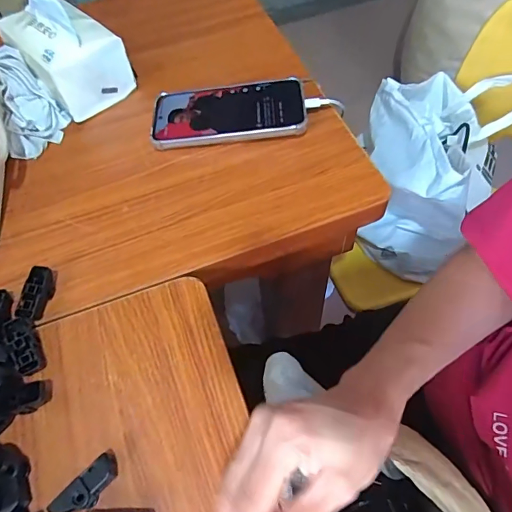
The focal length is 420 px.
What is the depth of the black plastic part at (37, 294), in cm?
37.1
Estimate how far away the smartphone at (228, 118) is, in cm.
47.1
